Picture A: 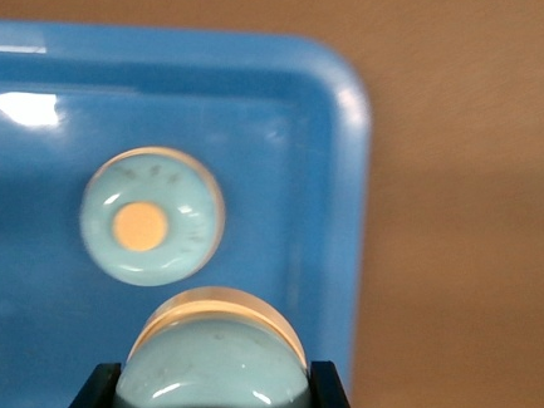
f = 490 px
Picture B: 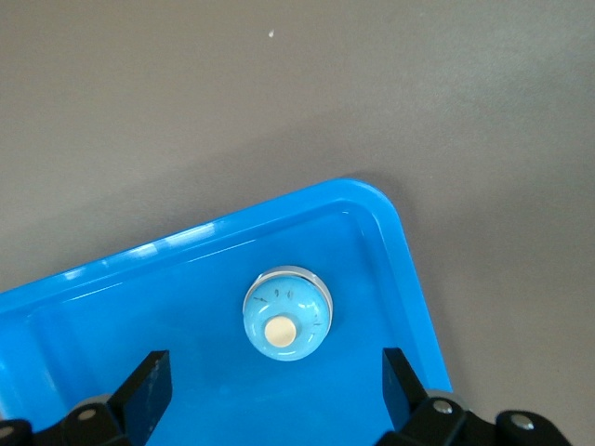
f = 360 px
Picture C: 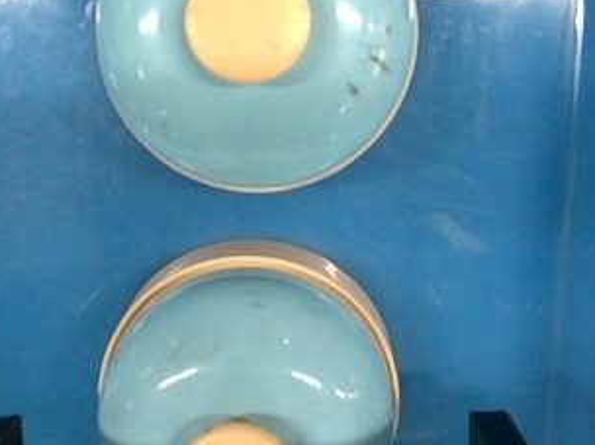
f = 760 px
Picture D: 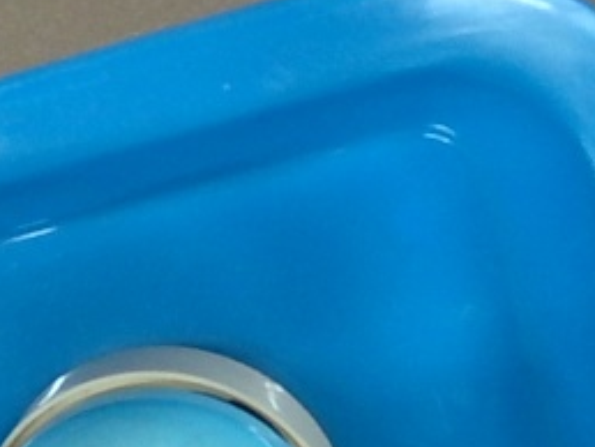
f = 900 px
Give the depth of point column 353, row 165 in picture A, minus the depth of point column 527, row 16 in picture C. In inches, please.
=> 1.9
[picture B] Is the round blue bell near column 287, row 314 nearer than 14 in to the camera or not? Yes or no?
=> yes
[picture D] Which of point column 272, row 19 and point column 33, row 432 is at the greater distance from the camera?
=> point column 33, row 432
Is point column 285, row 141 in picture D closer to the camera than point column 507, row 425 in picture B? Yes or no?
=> no
